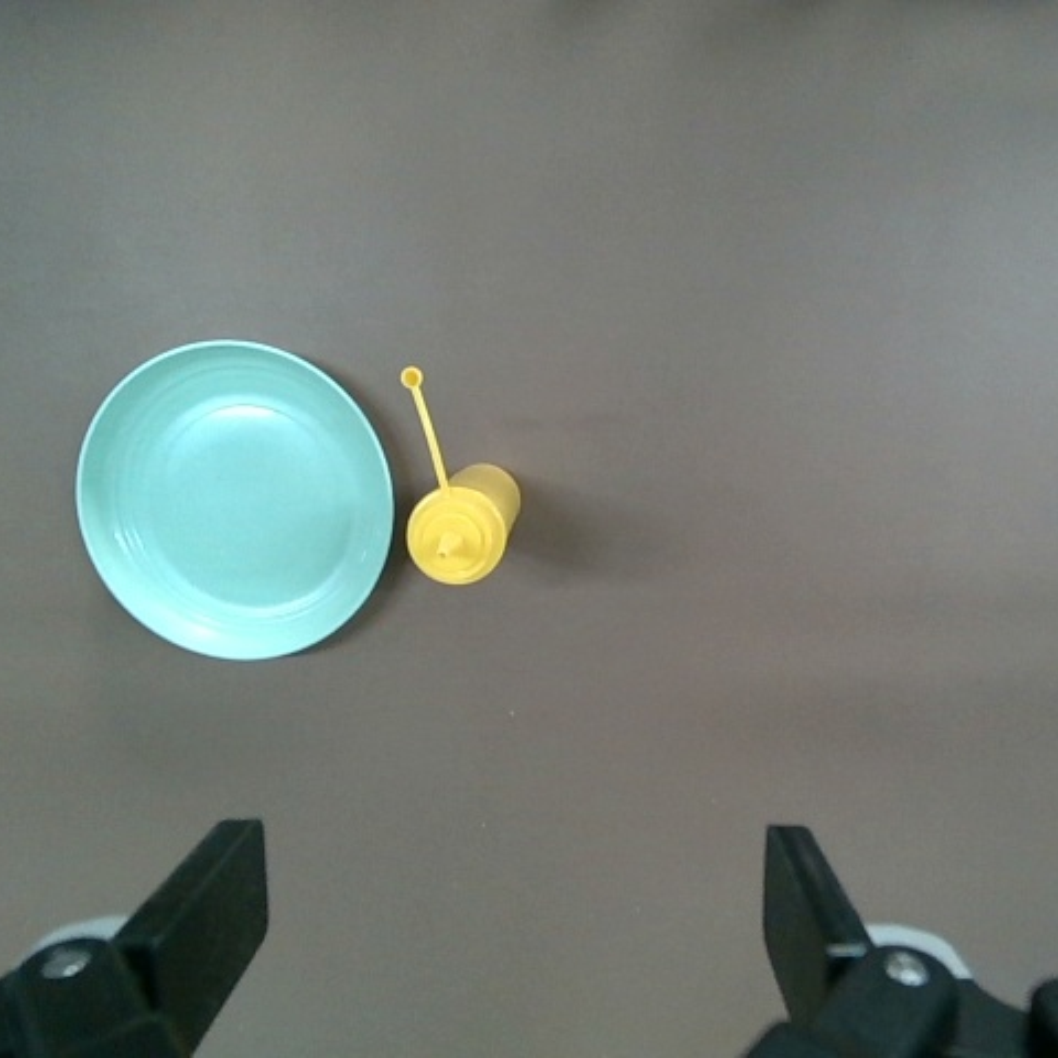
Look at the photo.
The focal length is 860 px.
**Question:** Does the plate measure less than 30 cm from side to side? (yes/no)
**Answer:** Yes

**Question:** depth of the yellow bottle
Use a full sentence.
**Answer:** The yellow bottle sits 40.0 cm from the camera.

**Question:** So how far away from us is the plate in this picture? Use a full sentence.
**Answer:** Relative to the camera, the plate sits at a depth of 54.3 cm.

